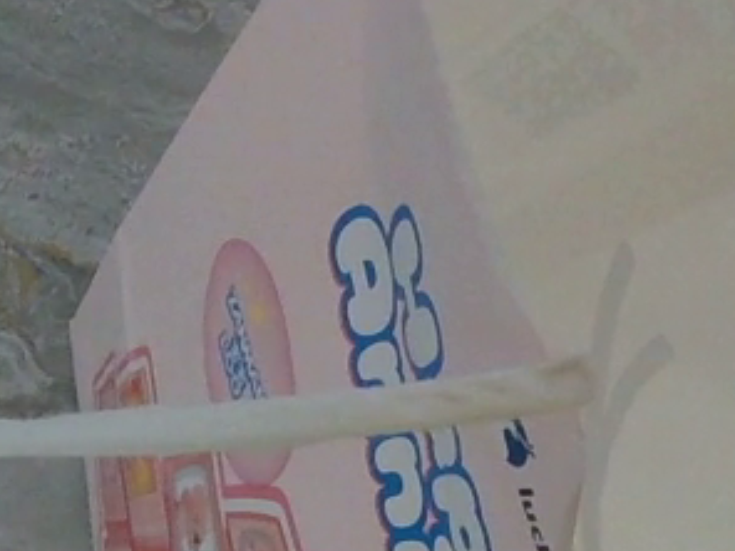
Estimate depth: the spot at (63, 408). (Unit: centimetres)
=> About 35.8cm.
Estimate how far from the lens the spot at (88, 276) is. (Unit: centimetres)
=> About 37.1cm.
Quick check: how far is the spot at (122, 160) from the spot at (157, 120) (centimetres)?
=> About 2.1cm.
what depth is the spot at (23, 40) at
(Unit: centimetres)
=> About 38.5cm.
